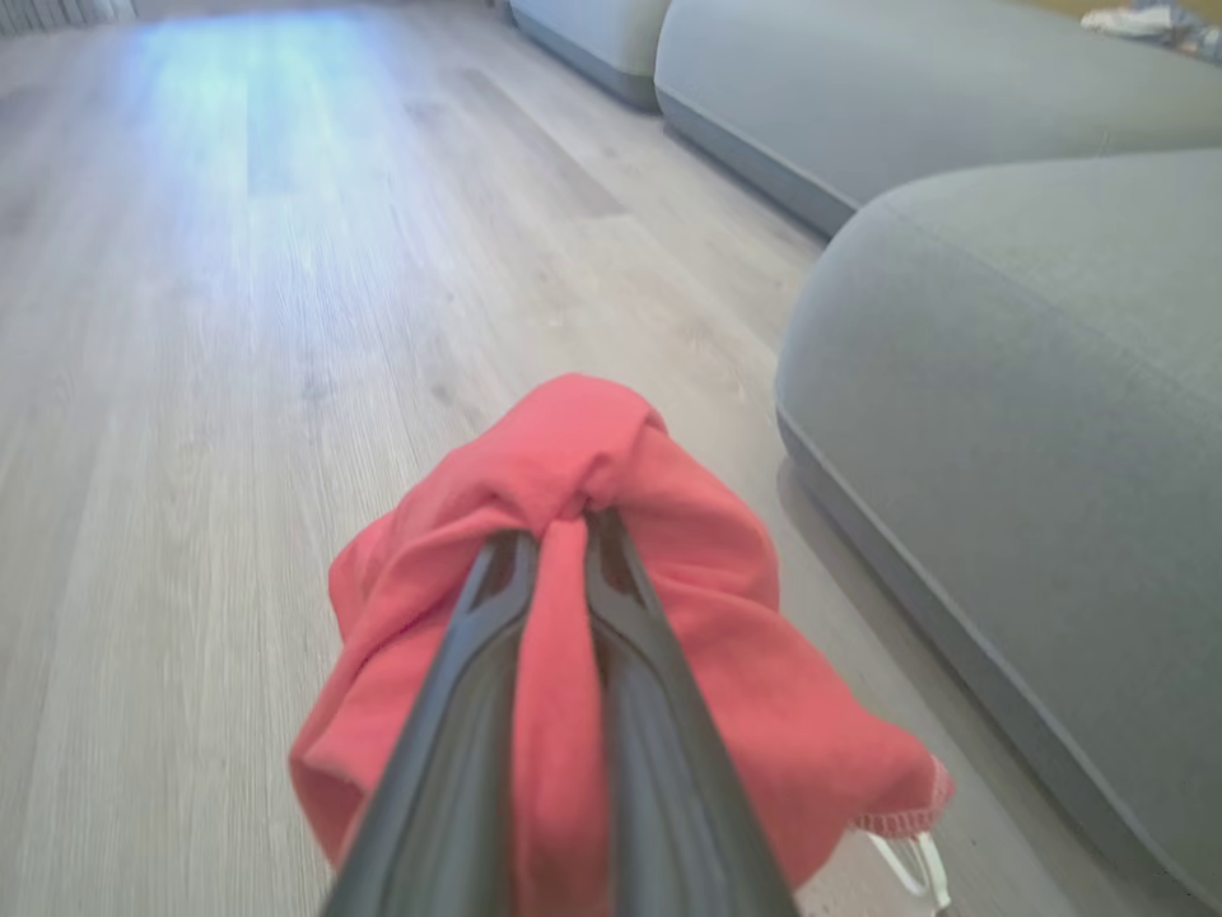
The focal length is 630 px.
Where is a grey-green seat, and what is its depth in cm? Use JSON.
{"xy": [1087, 354], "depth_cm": 35.7}
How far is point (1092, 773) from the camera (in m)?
0.380
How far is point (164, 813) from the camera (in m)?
0.459
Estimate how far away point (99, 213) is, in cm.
120.5
